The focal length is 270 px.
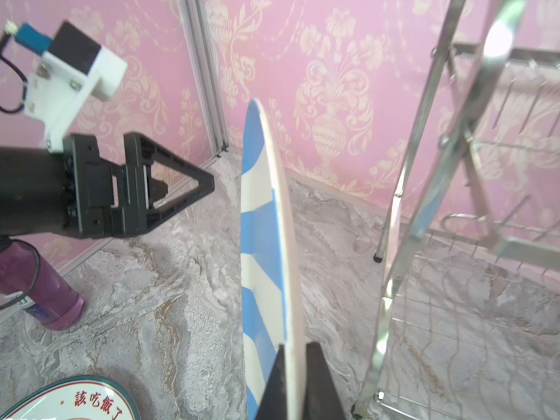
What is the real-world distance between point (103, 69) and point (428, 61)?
413 mm

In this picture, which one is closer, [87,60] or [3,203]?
[3,203]

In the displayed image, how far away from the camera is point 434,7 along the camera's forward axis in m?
0.352

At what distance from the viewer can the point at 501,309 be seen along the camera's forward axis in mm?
418

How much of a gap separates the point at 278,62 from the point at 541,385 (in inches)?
25.18

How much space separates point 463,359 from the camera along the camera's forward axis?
37.4cm

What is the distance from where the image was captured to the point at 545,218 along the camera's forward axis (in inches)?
16.35

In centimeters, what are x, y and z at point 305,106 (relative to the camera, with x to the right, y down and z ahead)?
(5.5, -20.5, 56.6)

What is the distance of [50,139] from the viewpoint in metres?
0.205

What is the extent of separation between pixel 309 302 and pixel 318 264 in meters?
0.072

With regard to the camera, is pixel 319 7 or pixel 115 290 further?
pixel 115 290

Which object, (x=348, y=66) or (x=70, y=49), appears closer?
(x=70, y=49)

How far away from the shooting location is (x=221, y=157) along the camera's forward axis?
2.342 ft

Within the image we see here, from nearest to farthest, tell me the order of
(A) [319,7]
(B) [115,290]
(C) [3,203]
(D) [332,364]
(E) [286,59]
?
(C) [3,203]
(D) [332,364]
(A) [319,7]
(B) [115,290]
(E) [286,59]

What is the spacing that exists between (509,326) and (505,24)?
450mm

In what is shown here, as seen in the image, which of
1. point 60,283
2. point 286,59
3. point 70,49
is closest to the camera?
point 70,49

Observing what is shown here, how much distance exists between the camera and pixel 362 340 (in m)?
0.399

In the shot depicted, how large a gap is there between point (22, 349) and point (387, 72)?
67.4 cm

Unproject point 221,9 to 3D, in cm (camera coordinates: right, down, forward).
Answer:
(-11.6, -37.9, 55.0)

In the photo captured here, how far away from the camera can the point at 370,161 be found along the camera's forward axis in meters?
0.548

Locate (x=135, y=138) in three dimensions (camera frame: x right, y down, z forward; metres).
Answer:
(-0.096, -0.045, 0.188)

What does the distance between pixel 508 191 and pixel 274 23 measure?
492 mm

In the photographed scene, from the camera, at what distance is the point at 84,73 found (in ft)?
0.697
